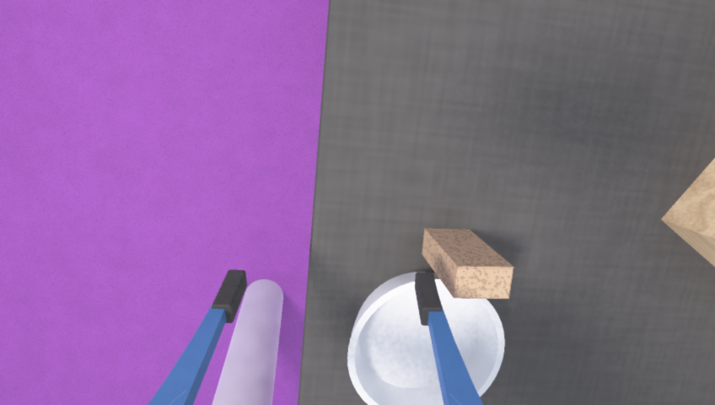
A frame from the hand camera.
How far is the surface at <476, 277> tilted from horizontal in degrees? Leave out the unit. 0
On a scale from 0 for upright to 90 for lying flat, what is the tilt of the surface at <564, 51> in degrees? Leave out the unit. 90
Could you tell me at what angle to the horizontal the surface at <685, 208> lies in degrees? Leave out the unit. 90
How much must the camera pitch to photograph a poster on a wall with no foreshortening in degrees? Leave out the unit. 75
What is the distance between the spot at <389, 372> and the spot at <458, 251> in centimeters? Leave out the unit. 8
